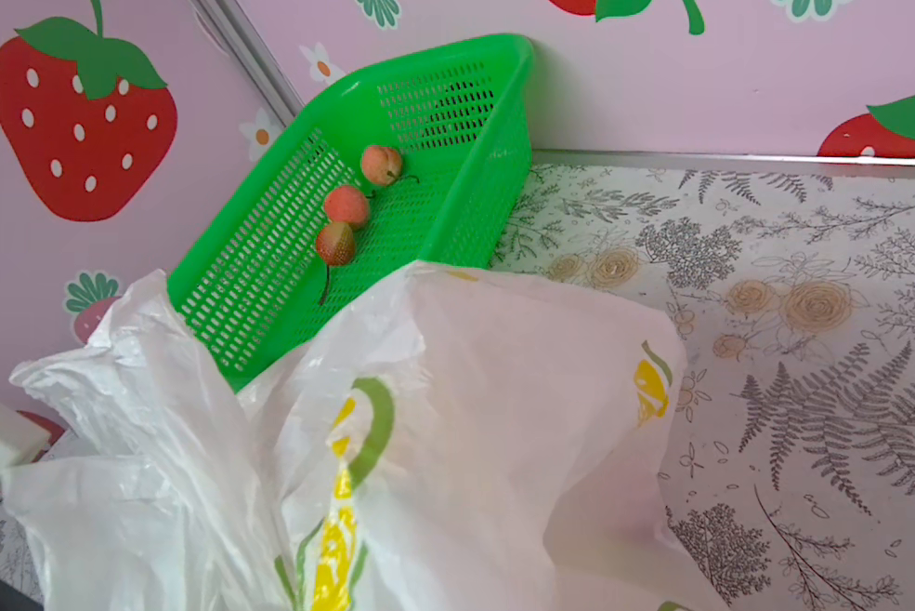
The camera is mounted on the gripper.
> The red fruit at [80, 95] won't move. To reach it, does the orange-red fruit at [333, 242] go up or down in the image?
Up.
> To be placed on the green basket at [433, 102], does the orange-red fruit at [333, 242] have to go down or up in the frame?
Up.
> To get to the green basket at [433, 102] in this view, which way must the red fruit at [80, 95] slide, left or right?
Right.
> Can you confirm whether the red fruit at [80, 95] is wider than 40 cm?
Nope.
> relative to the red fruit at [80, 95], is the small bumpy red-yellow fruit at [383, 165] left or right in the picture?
Right.
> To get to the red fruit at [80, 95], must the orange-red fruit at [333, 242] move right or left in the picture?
Left.
